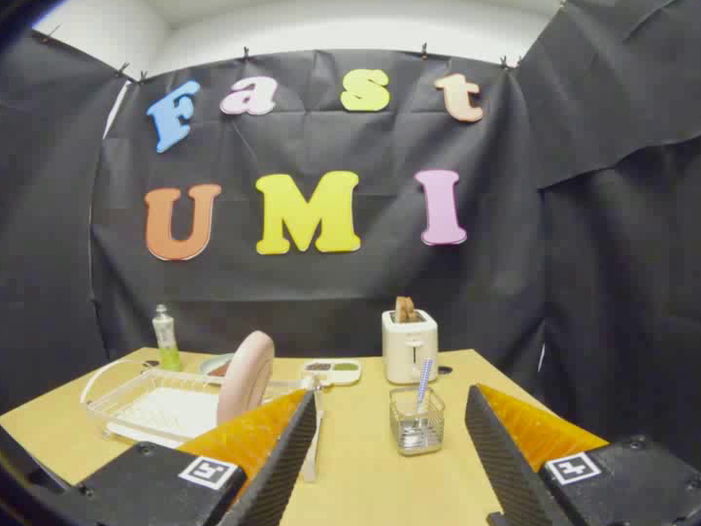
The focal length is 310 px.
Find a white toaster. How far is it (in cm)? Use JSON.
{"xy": [409, 339], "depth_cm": 67.1}
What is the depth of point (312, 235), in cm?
98.3
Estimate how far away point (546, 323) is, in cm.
105.9
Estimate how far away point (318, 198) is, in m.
0.986
